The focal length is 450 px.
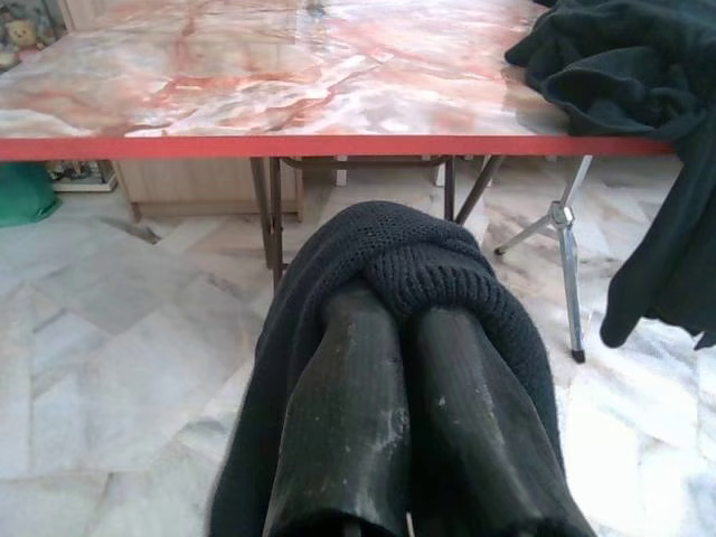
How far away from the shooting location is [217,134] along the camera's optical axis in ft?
1.13

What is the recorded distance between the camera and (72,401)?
0.96 metres

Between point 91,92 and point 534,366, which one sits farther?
point 91,92

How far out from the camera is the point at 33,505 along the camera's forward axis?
79.7 cm

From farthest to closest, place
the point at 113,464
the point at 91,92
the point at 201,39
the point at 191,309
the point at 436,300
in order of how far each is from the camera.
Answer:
the point at 191,309
the point at 113,464
the point at 201,39
the point at 91,92
the point at 436,300

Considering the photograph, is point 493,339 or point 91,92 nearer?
point 493,339

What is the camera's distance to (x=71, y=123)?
0.35m

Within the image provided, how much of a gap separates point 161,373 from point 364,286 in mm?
1074

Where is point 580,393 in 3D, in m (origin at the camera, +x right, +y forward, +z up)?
(0.519, 1.049, -0.292)

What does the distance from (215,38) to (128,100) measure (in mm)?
211

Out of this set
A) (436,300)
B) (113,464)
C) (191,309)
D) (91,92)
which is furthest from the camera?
(191,309)

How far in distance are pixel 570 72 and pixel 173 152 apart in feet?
1.10

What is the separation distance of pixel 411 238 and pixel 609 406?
3.730 ft

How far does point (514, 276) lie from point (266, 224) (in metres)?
0.80

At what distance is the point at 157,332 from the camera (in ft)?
3.68

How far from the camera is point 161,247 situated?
4.551ft

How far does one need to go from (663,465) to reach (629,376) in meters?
0.24

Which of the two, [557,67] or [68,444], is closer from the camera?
[557,67]

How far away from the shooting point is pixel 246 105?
384mm

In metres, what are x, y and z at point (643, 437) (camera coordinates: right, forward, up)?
(0.614, 0.961, -0.365)

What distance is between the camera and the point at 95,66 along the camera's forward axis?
0.45 metres

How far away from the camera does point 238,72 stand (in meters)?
0.45

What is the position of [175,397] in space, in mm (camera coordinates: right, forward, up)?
(-404, 978, -282)
